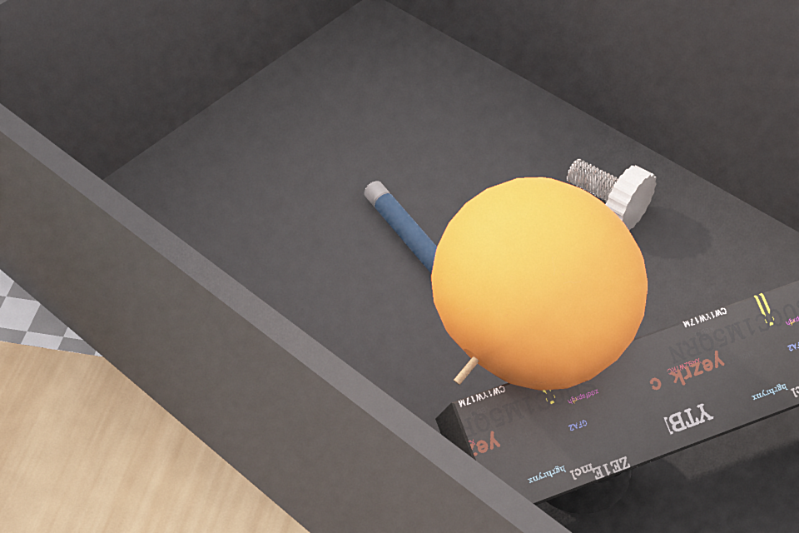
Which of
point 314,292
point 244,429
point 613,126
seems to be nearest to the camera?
point 244,429

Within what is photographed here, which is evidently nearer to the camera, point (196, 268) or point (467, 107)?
point (196, 268)

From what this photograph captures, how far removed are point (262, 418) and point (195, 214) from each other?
6.75 inches

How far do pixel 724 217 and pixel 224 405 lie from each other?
0.250 meters

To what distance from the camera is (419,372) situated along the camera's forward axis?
54.2cm

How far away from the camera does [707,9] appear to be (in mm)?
545

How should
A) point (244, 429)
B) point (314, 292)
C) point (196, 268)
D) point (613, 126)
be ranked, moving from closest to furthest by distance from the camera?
point (196, 268) → point (244, 429) → point (314, 292) → point (613, 126)

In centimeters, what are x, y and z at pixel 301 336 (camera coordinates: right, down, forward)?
(-3.1, 2.2, 40.9)

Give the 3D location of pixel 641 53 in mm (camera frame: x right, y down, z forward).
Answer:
(109, -96, 588)

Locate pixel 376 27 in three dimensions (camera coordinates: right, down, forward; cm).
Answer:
(-1.2, -12.6, 68.8)

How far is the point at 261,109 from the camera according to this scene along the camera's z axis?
650 mm

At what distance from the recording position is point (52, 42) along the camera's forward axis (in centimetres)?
55.4

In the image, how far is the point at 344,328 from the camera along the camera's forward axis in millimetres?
559

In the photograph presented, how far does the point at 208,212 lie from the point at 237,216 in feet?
0.046

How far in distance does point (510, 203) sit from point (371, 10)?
31.0 cm

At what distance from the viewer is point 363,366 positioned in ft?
1.789

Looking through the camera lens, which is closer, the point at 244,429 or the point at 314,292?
the point at 244,429

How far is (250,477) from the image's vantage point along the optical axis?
51.1 centimetres

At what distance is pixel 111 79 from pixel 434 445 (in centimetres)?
28.8

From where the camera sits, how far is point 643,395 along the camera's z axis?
0.454 m

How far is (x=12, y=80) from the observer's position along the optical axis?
0.548 meters

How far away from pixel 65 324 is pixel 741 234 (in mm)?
302

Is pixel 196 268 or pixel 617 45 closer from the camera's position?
pixel 196 268
